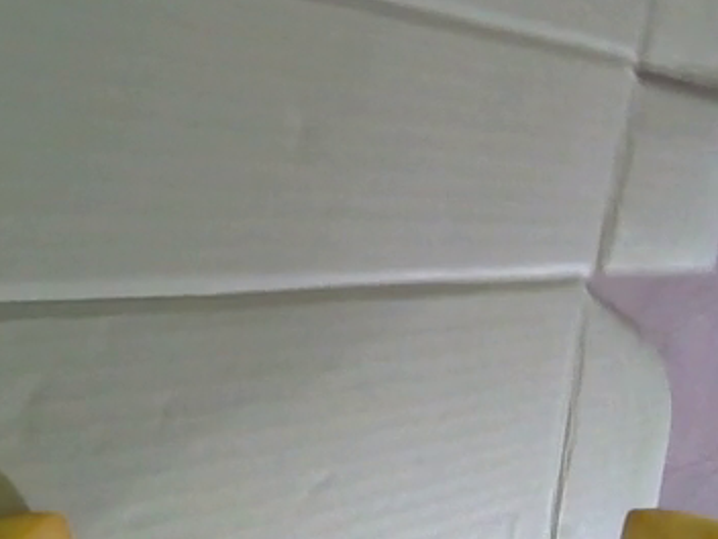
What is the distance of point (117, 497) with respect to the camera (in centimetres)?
9.6

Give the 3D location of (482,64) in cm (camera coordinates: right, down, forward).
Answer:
(1.9, -3.1, 12.2)

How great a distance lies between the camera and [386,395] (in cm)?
12.3

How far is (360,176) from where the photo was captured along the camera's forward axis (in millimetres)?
111

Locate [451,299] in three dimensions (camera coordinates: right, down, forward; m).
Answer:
(0.015, 0.005, 0.128)

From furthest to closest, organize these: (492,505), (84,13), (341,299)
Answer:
(492,505), (341,299), (84,13)

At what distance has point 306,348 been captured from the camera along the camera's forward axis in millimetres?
111

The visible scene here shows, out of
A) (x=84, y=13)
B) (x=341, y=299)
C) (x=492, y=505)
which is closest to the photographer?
(x=84, y=13)

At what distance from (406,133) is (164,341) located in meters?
0.045

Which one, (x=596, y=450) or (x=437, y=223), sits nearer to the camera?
(x=437, y=223)

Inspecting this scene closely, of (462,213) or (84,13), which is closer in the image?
(84,13)

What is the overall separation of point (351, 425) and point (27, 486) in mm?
47

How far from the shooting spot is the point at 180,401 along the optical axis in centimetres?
9.9

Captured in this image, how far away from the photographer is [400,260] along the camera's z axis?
11.9 cm

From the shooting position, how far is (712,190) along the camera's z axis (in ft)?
0.571

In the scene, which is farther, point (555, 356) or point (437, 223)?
point (555, 356)

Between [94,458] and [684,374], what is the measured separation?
0.136 m

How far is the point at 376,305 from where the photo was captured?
11.8 centimetres

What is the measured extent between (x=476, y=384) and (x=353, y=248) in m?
0.038

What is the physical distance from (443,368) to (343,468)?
2.3cm

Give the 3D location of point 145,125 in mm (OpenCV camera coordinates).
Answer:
(-24, -16, 90)

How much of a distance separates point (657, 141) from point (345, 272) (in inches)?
3.11

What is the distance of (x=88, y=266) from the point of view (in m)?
0.089
